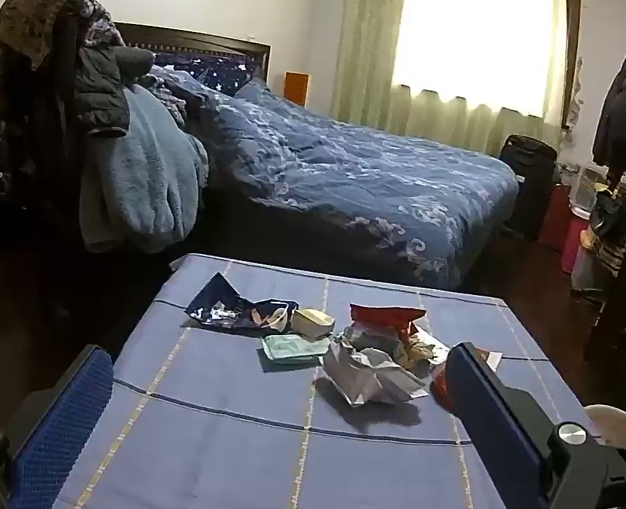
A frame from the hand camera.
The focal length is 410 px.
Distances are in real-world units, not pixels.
Measure the straight-line distance from the spot at (x=595, y=151) to the spot at (x=238, y=50).
=> 2.50 m
Figure out whether the spot at (x=523, y=272) or the spot at (x=196, y=244) is nearer the camera.
=> the spot at (x=196, y=244)
Tell me how far into the scene the spot at (x=238, y=50) sits, measured from the camera.
=> 2.77 m
Tell me how far into the scene the spot at (x=595, y=151) sits, measured from the camera.
=> 1.61 m
From the camera's point of view, which is nearer: the spot at (x=54, y=407) or the spot at (x=100, y=232)?
=> the spot at (x=54, y=407)
What's the depth to the spot at (x=416, y=159)?
=> 1.60 m
